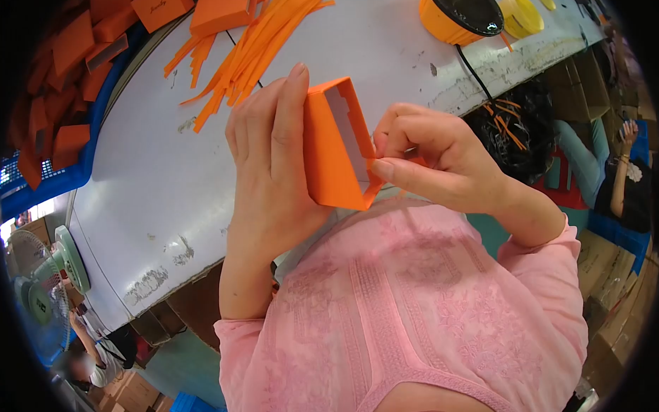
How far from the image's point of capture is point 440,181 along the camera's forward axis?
0.135 m

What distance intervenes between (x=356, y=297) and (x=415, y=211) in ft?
0.475

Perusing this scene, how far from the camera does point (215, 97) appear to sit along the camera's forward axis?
0.239m

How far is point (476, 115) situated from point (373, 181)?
1.797 feet

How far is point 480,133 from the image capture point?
0.499 meters

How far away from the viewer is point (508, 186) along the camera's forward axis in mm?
137

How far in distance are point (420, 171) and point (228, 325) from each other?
29.9 centimetres

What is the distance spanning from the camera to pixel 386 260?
0.231m

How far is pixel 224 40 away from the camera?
0.218m

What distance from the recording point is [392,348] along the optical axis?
15.3cm

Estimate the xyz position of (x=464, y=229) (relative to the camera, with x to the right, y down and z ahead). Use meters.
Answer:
(0.170, 0.030, 0.236)

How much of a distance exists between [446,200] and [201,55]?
0.360 meters

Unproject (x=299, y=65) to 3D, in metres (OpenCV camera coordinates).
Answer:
(-0.018, -0.083, 0.108)

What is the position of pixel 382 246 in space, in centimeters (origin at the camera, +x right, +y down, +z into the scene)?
(6.5, 5.0, 25.9)

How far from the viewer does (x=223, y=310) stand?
26.1 cm

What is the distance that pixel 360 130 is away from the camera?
152 millimetres

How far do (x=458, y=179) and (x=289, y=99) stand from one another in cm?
12.1
